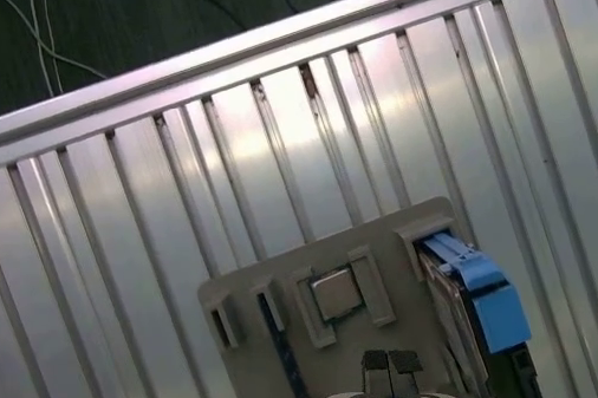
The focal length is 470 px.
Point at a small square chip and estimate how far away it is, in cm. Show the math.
Position in the image: (336, 292)
Edge pixels: (328, 275), (345, 314)
Size in pixels = √((345 - 328)² + (314 - 275)²) = 43 px
Real size ≈ 3.2 cm
Depth = focal length × real size / size in pixels = 470 × 3.2 / 43 = 35.0 cm
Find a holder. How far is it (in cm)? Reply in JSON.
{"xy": [278, 310], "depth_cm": 34.3}
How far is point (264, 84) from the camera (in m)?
0.36
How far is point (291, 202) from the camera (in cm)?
36.8
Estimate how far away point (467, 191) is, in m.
0.37
